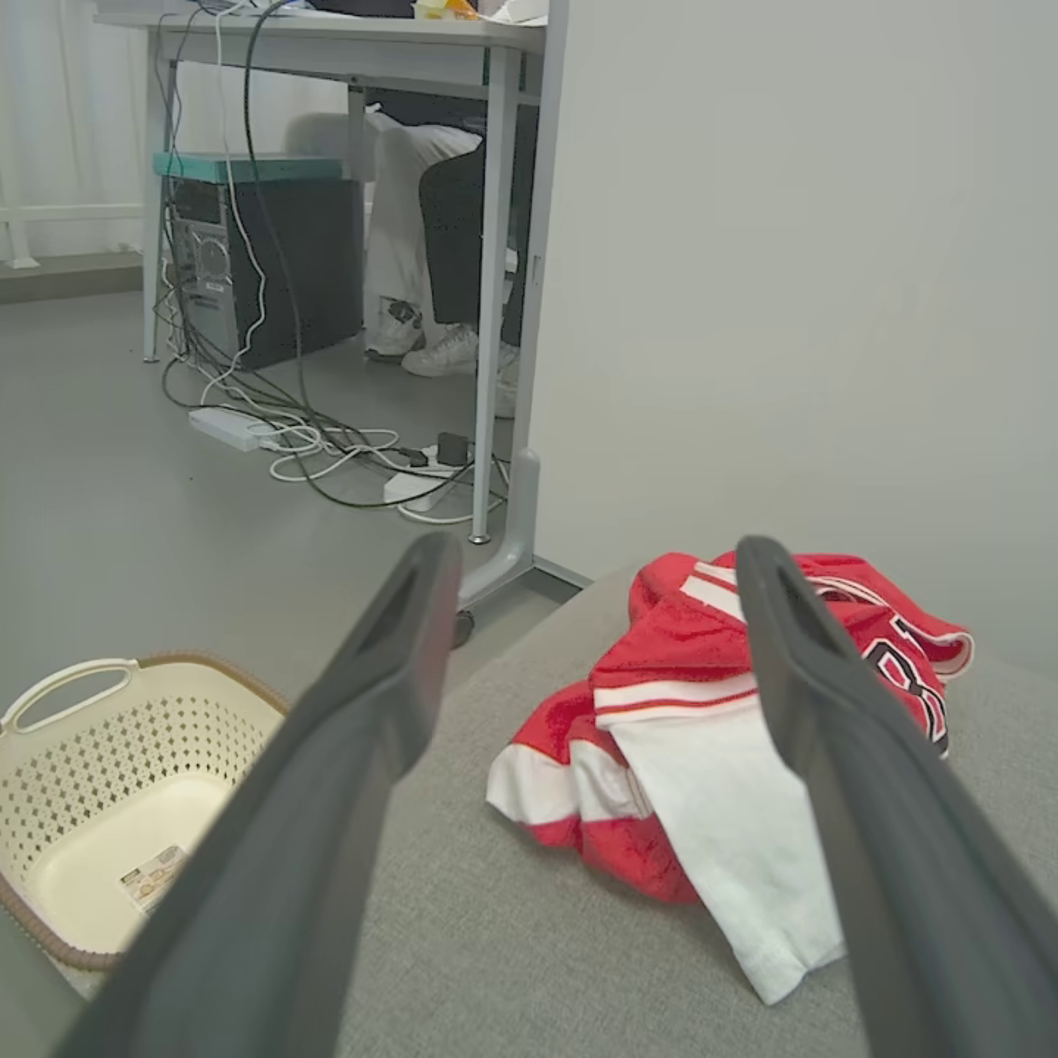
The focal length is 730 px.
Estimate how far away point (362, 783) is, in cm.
6.9
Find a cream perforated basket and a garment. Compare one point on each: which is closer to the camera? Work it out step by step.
Cream perforated basket: pixel (87, 788), depth ~ 68.8 cm
Garment: pixel (642, 781), depth ~ 29.0 cm
Depths: 29.0 < 68.8
Answer: garment
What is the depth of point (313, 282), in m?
2.05
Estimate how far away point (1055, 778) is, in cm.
39.1
